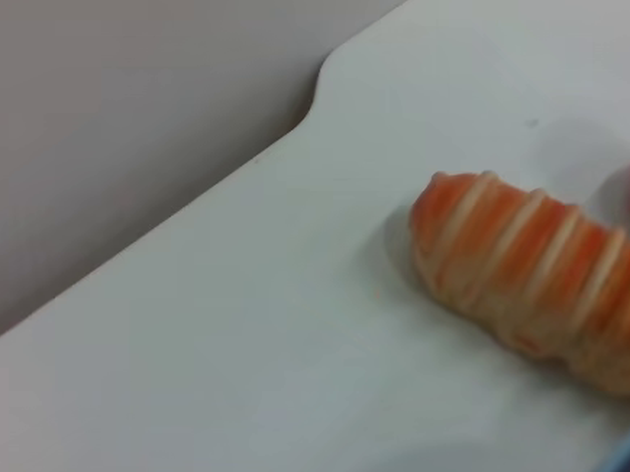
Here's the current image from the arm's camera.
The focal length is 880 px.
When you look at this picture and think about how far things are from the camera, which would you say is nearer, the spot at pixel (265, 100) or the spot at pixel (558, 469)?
The spot at pixel (558, 469).
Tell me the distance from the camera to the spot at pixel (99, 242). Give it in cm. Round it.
39 centimetres.
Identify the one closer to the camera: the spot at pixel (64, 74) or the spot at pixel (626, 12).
The spot at pixel (64, 74).
